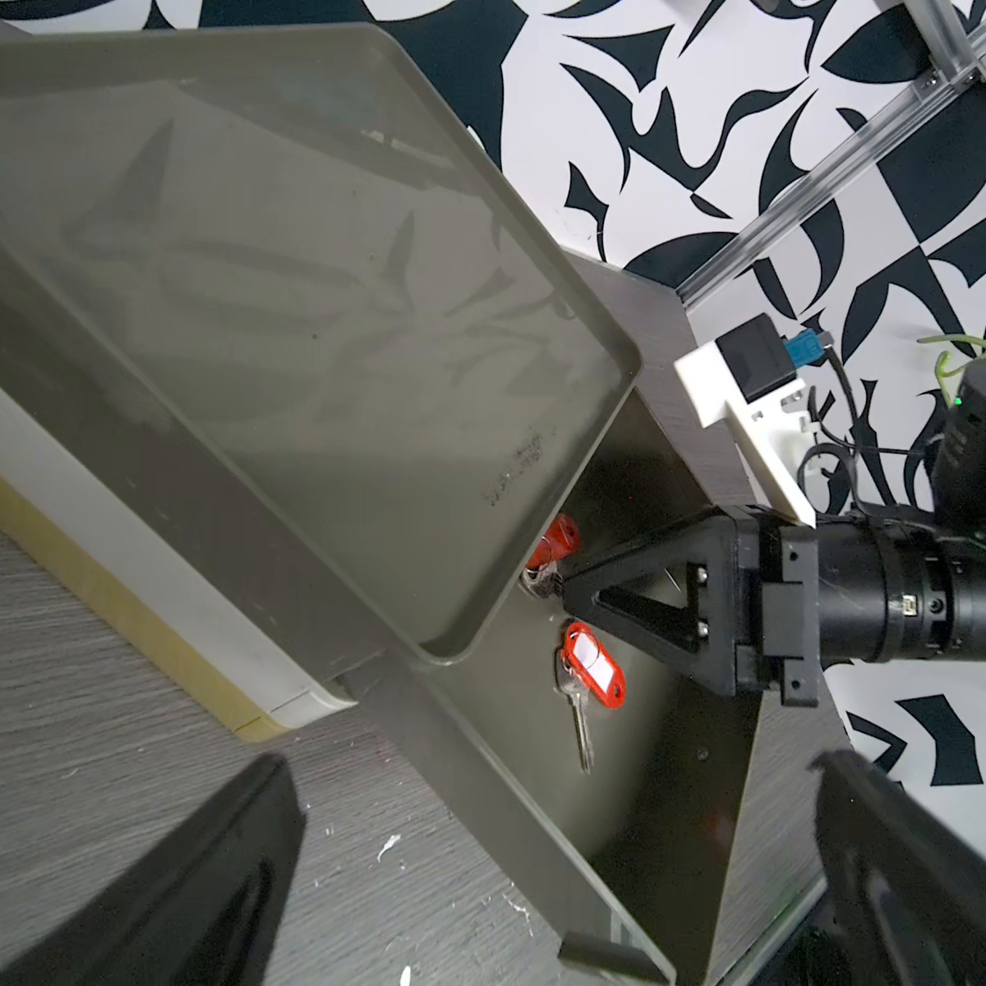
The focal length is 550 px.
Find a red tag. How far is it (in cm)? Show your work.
Position in the image: (584, 651)
Edges: (566, 627), (621, 704)
Apparent size = √((621 - 566)² + (704 - 627)²) = 95 px
True size ≈ 5.0 cm
Depth = focal length × true size / apparent size = 550 × 5.0 / 95 = 28.9 cm
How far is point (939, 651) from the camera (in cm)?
22.2
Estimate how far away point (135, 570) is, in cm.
21.3
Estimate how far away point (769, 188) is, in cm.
79.6
